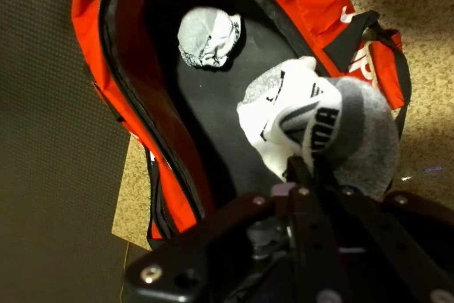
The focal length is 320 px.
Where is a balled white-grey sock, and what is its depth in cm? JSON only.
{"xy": [209, 37], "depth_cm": 44.4}
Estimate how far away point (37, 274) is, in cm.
226.2
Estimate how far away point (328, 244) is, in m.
0.09
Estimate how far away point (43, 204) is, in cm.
201.0
